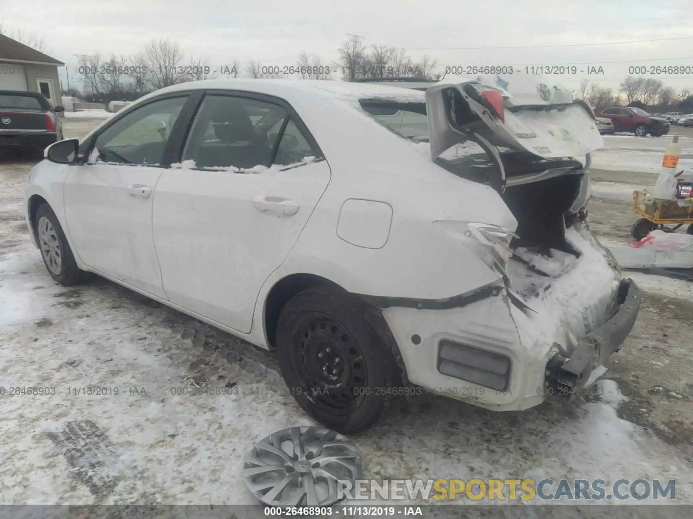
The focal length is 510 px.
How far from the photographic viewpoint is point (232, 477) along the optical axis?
7.41 feet

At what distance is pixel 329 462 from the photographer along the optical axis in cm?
230

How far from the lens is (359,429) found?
2.44 m

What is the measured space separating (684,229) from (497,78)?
5.58 meters

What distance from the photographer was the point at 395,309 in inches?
83.6

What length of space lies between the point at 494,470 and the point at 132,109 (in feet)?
10.4

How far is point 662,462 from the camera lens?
7.84ft

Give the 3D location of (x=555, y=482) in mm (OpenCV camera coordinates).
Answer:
(930, 991, 2273)

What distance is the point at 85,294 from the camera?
423cm

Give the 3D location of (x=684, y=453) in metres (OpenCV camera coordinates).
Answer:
(1.63, 0.94, 2.46)

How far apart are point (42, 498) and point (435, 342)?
1760 millimetres

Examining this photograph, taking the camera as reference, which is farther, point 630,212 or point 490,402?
point 630,212

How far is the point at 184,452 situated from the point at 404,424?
109cm

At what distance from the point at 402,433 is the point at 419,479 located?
1.05ft

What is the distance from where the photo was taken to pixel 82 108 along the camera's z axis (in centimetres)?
4116

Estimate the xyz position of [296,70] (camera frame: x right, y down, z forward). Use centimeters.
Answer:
(-210, -796, 2148)

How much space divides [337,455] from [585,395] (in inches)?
60.3

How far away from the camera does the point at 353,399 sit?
7.89 ft

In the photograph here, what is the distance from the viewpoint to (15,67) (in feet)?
111

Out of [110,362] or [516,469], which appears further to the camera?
[110,362]

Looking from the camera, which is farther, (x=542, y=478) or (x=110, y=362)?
(x=110, y=362)

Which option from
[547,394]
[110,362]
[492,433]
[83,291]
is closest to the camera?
[547,394]

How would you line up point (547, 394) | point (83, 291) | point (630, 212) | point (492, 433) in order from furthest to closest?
point (630, 212) → point (83, 291) → point (492, 433) → point (547, 394)
